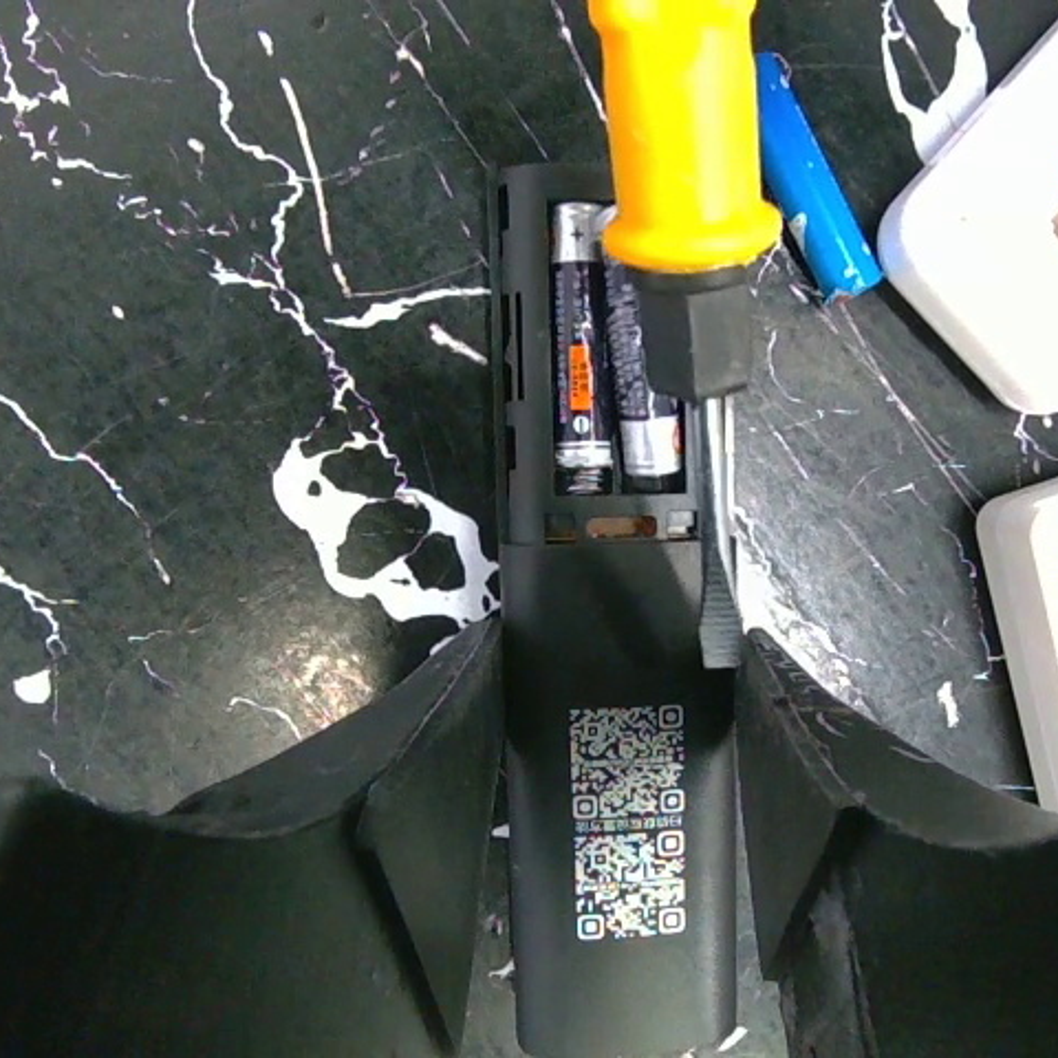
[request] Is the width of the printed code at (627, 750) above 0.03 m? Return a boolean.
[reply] False
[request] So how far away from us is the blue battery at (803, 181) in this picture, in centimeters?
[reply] ~14.5 cm
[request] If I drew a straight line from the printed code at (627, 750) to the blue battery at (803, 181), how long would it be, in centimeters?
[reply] ~9.9 cm
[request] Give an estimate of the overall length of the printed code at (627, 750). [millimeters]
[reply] ~38 mm
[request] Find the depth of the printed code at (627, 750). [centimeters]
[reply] ~13.6 cm
